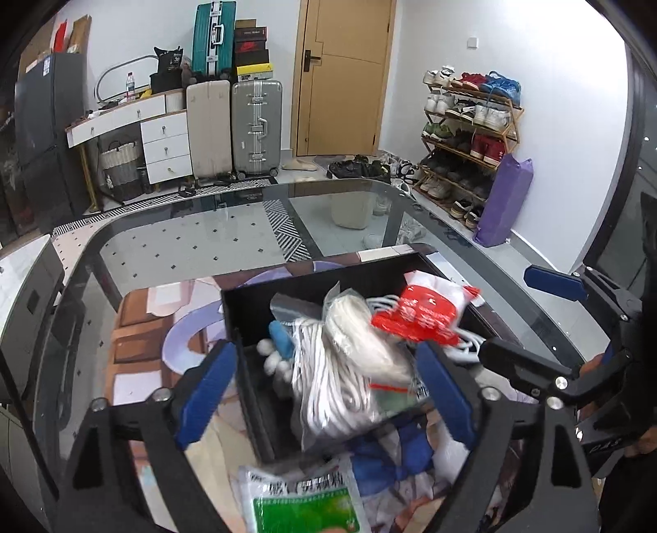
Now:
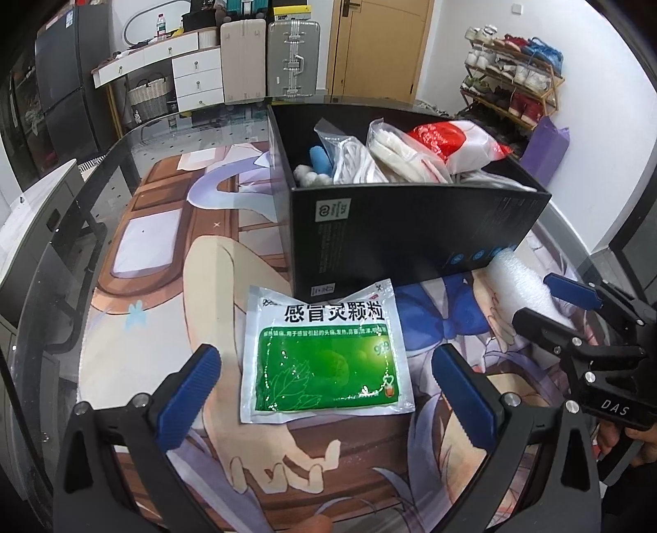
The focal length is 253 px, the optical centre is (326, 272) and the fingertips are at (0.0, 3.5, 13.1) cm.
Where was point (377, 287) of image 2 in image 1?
[338, 459]
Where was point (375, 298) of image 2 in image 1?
[336, 469]
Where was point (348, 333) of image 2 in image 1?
[317, 499]
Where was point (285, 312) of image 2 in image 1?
[269, 487]
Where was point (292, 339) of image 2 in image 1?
[277, 506]
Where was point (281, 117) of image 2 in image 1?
[234, 302]
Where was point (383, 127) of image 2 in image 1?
[339, 300]
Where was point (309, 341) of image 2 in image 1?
[290, 508]
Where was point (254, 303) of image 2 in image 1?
[244, 477]
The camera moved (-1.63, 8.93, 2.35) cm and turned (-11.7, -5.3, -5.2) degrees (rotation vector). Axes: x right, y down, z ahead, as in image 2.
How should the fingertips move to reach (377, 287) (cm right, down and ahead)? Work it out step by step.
In image 1: (338, 459)
Lens distortion: too large to triangulate
Estimated depth ≈ 13.4 cm
Right of the camera = (x - centre x) * depth / focal length = (377 - 326) * 13.4 / 253 = 2.7 cm
Down from the camera = (y - centre y) * depth / focal length = (287 - 272) * 13.4 / 253 = 0.8 cm
From the fingertips = (right, down, depth) - fingertips = (2.7, 0.8, 13.4) - (0.0, 3.5, 13.1) = (2.7, -2.7, 0.3) cm
If I closed now, would that point be between the fingertips? no
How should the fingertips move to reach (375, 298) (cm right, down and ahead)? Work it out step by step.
In image 1: (336, 469)
Lens distortion: too large to triangulate
Estimated depth ≈ 13.0 cm
Right of the camera = (x - centre x) * depth / focal length = (375 - 326) * 13.0 / 253 = 2.5 cm
Down from the camera = (y - centre y) * depth / focal length = (298 - 272) * 13.0 / 253 = 1.3 cm
From the fingertips = (right, down, depth) - fingertips = (2.5, 1.3, 13.0) - (0.0, 3.5, 13.1) = (2.5, -2.2, -0.1) cm
If I closed now, would that point be between the fingertips? no
